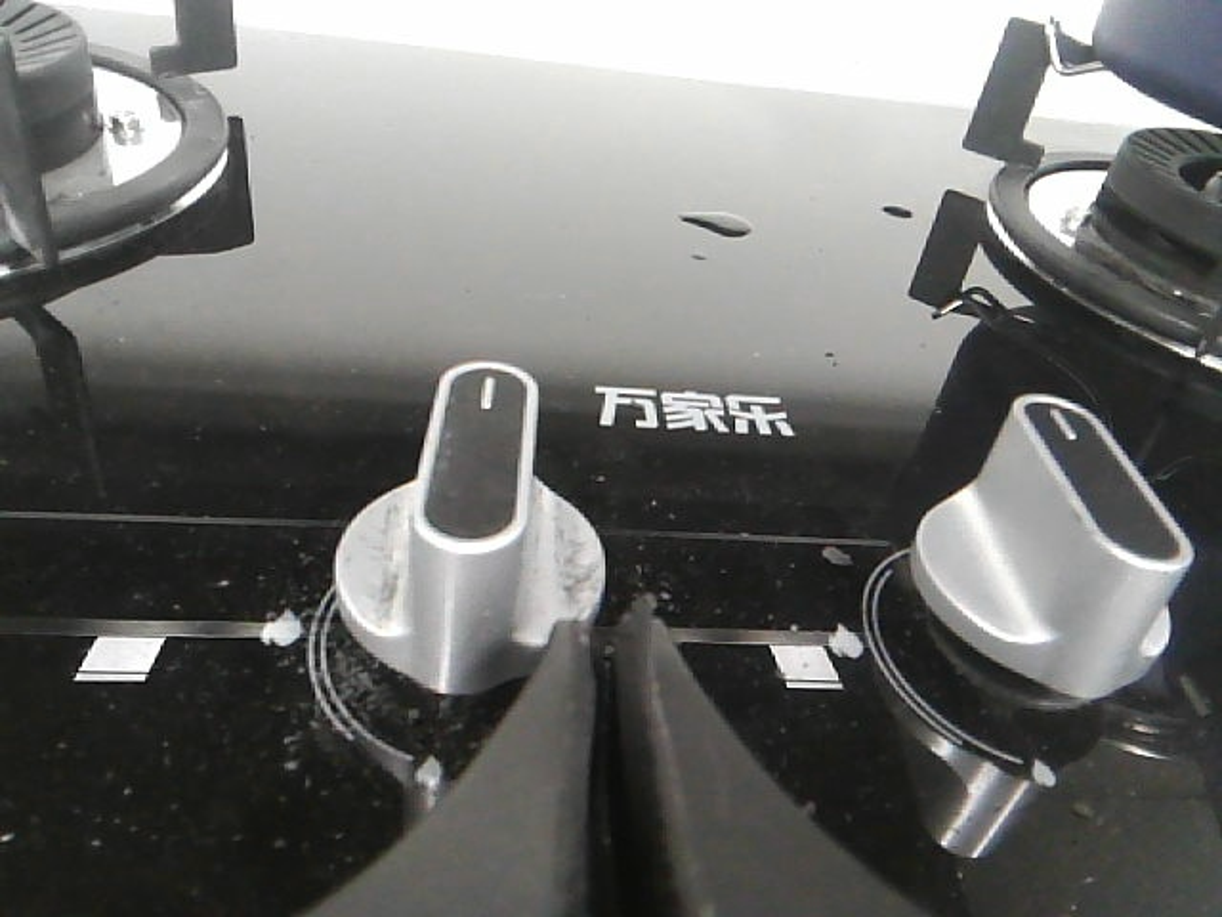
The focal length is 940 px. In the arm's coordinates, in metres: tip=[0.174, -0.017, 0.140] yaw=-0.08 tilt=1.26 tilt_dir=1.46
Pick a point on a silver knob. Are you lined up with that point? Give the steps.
Silver knob: pixel (463, 526)
Going straight down, the gripper lands at: (575, 828)
Error right in the image ≈ -0.021 m
Error up in the image ≈ 0.018 m
Image right, in the arm's axes = (cos(yaw), sin(yaw)) = (cos(-0.08), sin(-0.08)) = (0.997, -0.080)
Image up, in the arm's axes = (-sin(yaw), cos(yaw)) = (0.080, 0.997)
Move = error right * image right + error up * image up = -0.021 * (0.997, -0.080) + 0.018 * (0.080, 0.997) = (-0.019, 0.020) m
Target = tip + move = (0.174, -0.017) + (-0.019, 0.020) = (0.155, 0.003) m
Distance to move = sqrt((-0.019)^2 + 0.020^2) = 0.028 m
Lined up (within 0.02 m)? 0.028 >= 0.02, so no
